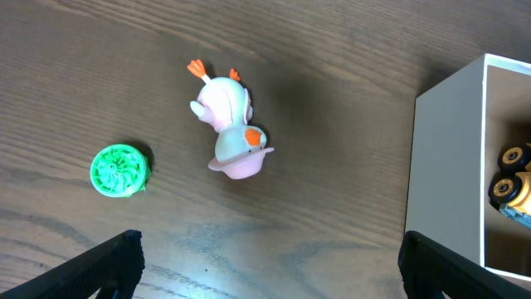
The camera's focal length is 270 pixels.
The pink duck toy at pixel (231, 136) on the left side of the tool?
yep
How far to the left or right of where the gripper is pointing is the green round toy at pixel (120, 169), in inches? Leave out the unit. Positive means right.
-5.5
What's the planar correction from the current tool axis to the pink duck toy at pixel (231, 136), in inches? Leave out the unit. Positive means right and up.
(-1.3, -1.1)
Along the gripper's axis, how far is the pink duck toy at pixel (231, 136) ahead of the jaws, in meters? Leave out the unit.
0.163
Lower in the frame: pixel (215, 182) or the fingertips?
the fingertips
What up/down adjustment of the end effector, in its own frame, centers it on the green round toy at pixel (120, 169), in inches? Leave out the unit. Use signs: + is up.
-2.3
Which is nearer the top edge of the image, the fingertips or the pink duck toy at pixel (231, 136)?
the pink duck toy at pixel (231, 136)
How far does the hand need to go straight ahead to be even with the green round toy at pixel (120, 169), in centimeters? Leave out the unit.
15.2
